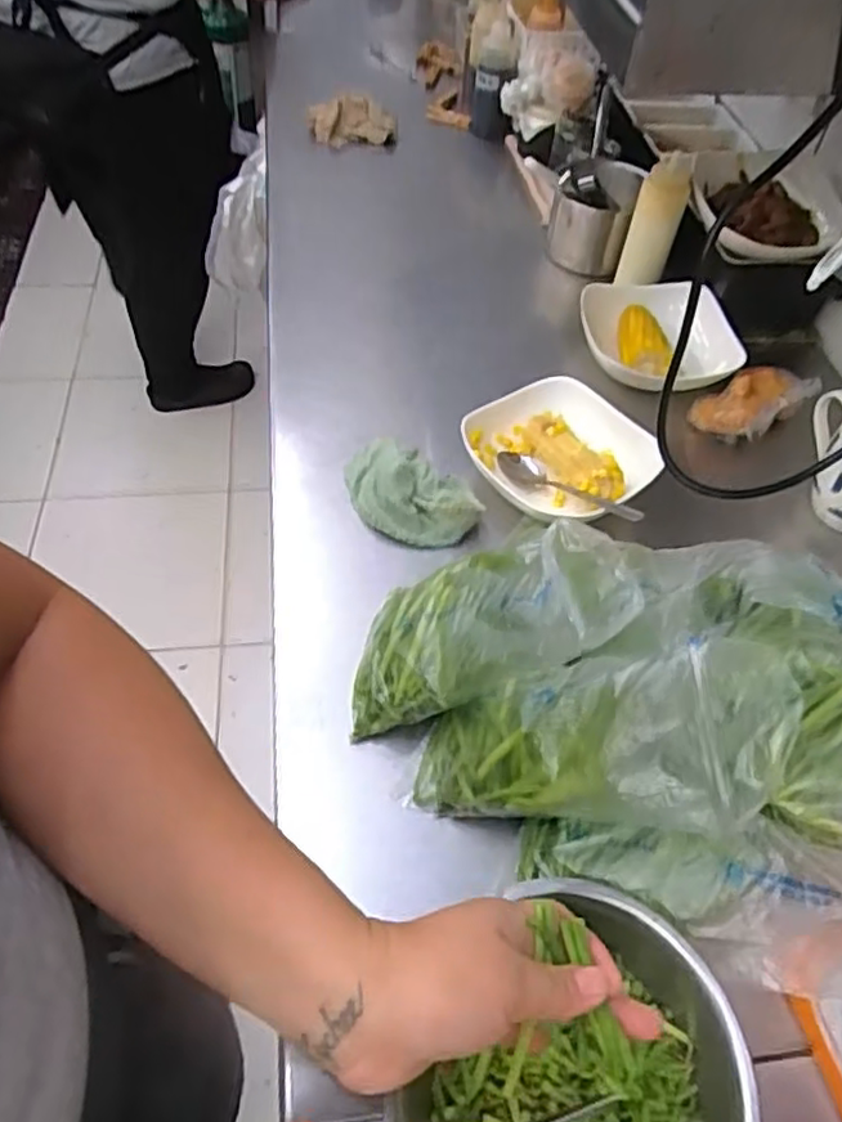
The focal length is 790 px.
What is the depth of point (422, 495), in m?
0.65
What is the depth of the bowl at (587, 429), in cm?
69.5
